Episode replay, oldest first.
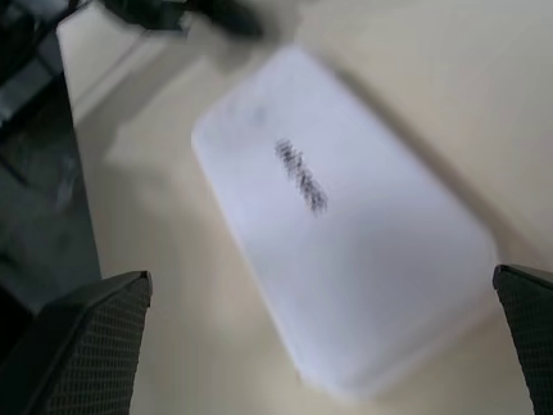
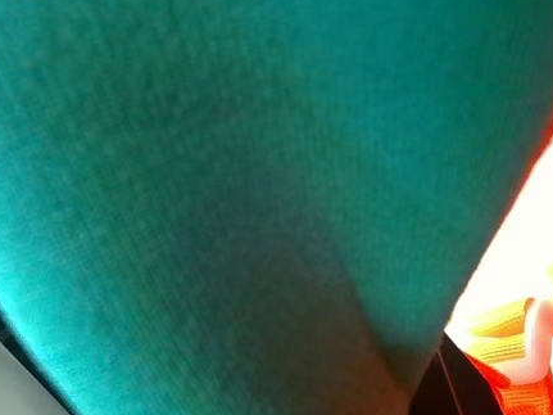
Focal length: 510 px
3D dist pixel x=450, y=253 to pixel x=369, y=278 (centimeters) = 1
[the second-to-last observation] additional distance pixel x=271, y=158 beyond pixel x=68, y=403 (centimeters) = 17
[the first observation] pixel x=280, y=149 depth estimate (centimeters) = 23
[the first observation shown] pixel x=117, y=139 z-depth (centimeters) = 39
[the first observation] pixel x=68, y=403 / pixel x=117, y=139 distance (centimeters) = 35
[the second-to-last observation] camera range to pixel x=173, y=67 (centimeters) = 39
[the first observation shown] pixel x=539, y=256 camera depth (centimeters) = 17
